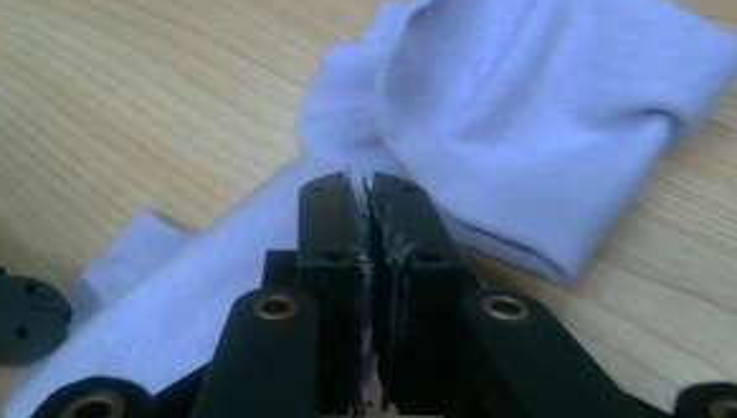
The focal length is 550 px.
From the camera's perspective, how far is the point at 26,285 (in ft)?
0.439

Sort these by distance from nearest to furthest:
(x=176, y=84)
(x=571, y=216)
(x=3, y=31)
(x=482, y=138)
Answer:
1. (x=571, y=216)
2. (x=482, y=138)
3. (x=176, y=84)
4. (x=3, y=31)

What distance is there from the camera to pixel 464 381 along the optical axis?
7.5 cm

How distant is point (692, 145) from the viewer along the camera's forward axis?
156 millimetres

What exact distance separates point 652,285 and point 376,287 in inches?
3.33

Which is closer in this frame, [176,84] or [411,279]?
[411,279]

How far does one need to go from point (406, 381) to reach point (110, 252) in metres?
0.115

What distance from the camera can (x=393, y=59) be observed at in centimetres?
14.6

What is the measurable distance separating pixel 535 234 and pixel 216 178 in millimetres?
95

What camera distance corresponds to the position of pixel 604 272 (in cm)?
14.3

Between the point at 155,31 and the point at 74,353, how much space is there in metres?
0.144

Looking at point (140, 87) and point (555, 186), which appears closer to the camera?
point (555, 186)

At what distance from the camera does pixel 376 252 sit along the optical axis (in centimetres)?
9.0

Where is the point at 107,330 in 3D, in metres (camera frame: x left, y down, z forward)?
(0.052, 0.025, 0.106)

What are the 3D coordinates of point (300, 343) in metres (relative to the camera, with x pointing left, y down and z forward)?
(0.008, 0.016, 0.065)

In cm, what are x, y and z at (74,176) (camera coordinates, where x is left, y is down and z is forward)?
(10.0, -1.1, 17.7)

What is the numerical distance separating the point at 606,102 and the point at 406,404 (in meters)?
0.101

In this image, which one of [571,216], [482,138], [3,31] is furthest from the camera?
[3,31]

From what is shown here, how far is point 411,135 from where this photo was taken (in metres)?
0.148

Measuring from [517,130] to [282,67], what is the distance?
0.273 feet

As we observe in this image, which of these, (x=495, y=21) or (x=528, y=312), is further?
(x=495, y=21)

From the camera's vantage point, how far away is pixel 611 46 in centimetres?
14.7

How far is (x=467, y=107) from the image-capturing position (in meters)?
0.155
